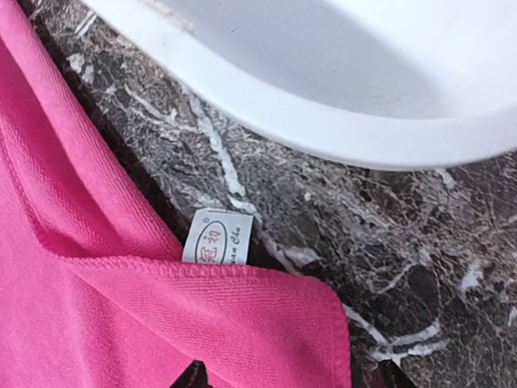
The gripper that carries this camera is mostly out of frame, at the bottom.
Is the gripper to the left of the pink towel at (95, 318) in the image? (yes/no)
No
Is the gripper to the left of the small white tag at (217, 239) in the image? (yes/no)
No
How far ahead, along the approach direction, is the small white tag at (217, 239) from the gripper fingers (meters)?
0.051
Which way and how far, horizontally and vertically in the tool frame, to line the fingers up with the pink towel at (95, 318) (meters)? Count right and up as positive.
-0.094, -0.023
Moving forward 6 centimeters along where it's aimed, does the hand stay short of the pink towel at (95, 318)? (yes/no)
No
